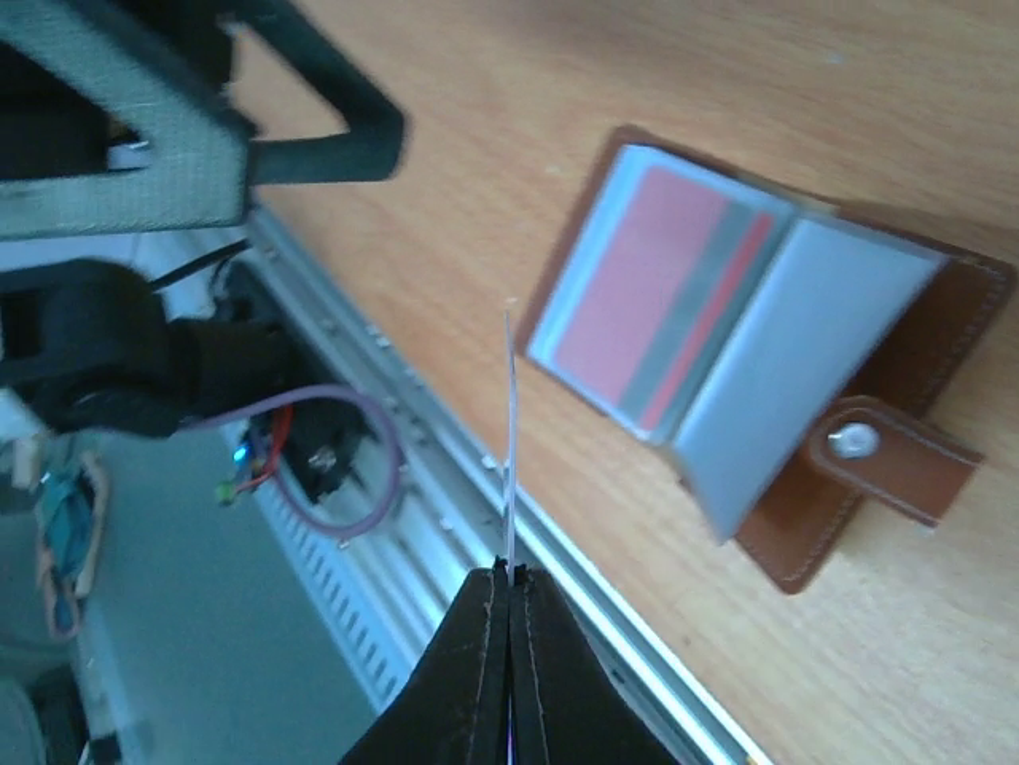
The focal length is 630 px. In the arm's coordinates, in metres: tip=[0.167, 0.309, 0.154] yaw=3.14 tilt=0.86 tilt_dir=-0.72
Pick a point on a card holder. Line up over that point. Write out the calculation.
Card holder: pixel (868, 447)
Where the gripper would land: (761, 519)
Error right in the picture ≈ 0.032 m
Error up in the picture ≈ 0.021 m
Picture right, in the arm's axes = (cos(yaw), sin(yaw)) = (cos(3.14), sin(3.14)) = (-1.000, 0.002)
Picture up, in the arm's axes = (-sin(yaw), cos(yaw)) = (-0.002, -1.000)
Move = error right × picture right + error up × picture up = 0.032 × (-1.000, 0.002) + 0.021 × (-0.002, -1.000) = (-0.032, -0.021) m
Target = tip + move = (0.167, 0.309) + (-0.032, -0.021) = (0.135, 0.288) m
Distance to move = √((-0.032)² + (-0.021)²) = 0.038 m
Lined up before the move (within 0.02 m)? 0.038 ≥ 0.02, so no
